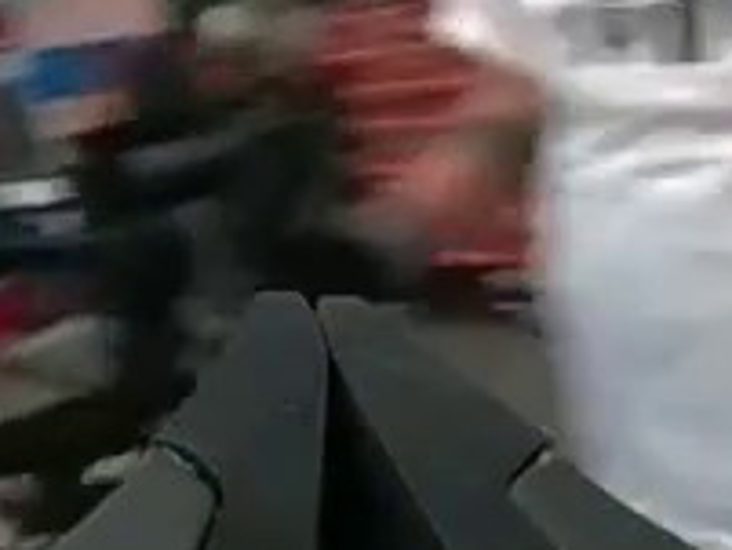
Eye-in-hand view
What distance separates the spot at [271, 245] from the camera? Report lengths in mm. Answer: I'd estimate 931 millimeters.
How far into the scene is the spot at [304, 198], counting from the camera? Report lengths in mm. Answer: It's roughly 937 millimeters from the lens.
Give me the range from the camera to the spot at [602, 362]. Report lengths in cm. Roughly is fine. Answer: It's roughly 76 centimeters from the lens.
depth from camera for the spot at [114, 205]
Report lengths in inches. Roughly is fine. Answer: About 36 inches from the camera.
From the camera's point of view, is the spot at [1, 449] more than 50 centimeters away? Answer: Yes.
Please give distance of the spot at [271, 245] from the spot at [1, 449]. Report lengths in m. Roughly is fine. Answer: Just about 0.26 meters.
